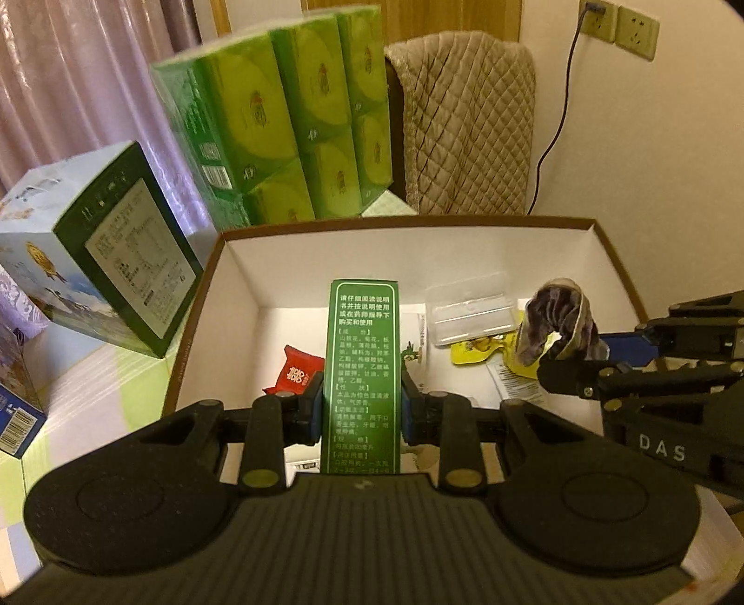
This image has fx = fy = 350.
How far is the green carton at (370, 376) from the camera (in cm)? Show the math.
True size ≈ 2.9 cm
Endpoints: (324, 376), (399, 377)
Size in the image = √((399 − 324)² + (377 − 376)²) = 75 px
Depth = focal length × true size / size in the image = 350 × 2.9 / 75 = 13.5 cm
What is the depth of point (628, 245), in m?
0.615
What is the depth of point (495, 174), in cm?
68.7
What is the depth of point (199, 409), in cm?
8.8
